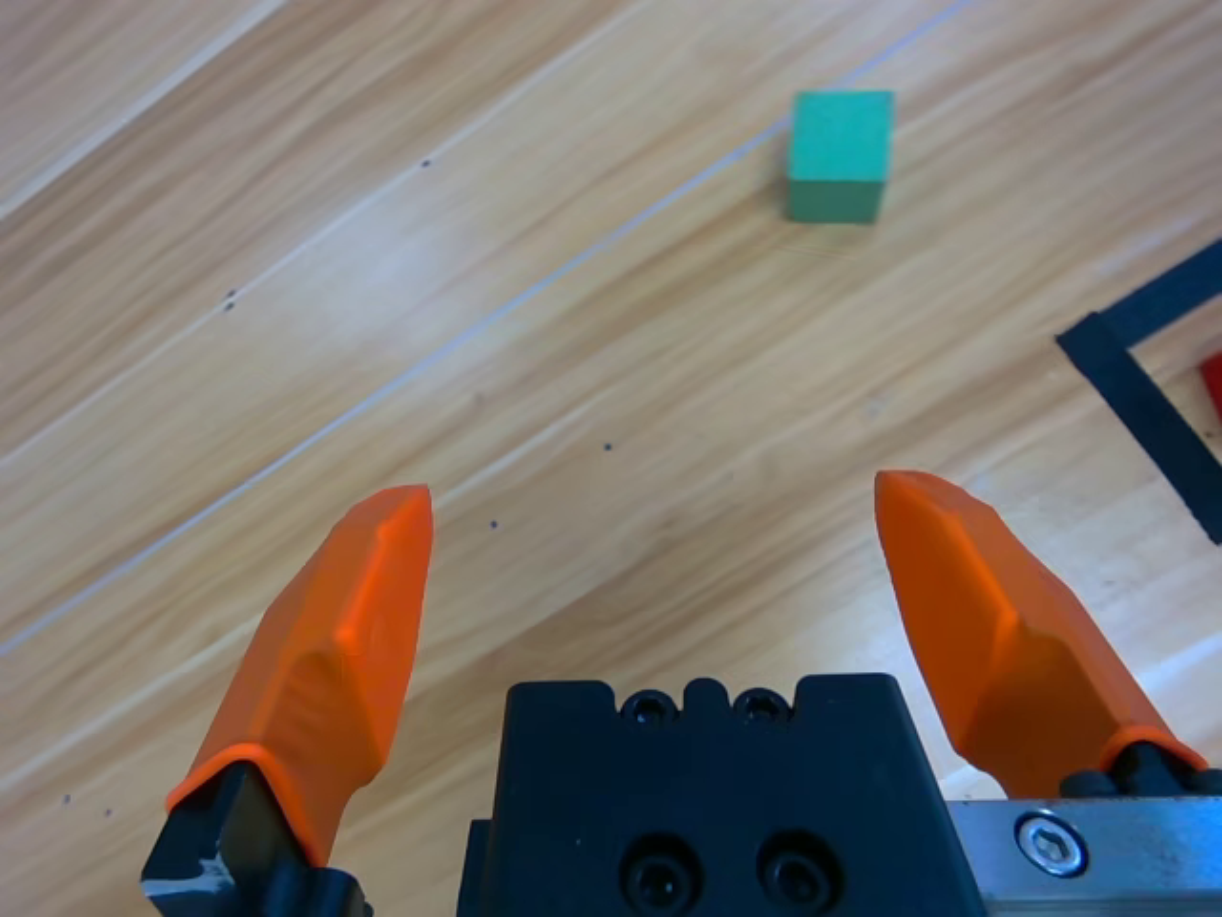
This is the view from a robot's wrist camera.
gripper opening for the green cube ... 41 millimeters
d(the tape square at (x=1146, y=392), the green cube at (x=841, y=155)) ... 159 millimeters
